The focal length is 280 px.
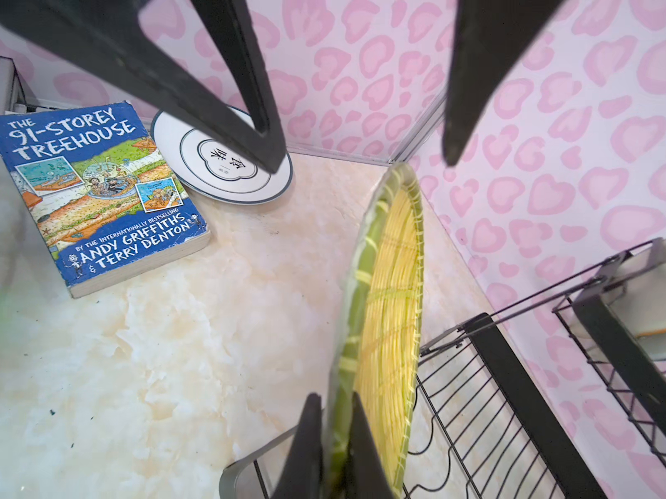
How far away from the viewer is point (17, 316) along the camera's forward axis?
0.23 meters

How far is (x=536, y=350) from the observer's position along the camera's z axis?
0.56 metres

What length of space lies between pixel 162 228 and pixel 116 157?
0.10 meters

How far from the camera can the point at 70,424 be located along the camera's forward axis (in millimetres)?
212

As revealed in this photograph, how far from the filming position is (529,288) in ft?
1.85

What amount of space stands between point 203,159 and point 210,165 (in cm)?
1.2

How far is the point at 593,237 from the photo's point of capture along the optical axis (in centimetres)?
48.7

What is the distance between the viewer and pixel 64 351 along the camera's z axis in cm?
23.1

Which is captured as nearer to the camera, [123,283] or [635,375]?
[635,375]

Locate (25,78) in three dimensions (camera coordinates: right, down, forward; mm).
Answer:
(-400, -209, 359)

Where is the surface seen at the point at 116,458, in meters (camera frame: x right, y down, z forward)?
(-0.168, 0.152, 0.214)

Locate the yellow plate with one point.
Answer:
[386,281]

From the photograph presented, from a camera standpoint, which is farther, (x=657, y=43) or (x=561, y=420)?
(x=561, y=420)

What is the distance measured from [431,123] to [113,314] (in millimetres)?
716

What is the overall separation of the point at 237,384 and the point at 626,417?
0.62 meters

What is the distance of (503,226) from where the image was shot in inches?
23.46

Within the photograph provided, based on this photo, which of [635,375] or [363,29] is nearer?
[635,375]

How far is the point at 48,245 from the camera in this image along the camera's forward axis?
9.61 inches
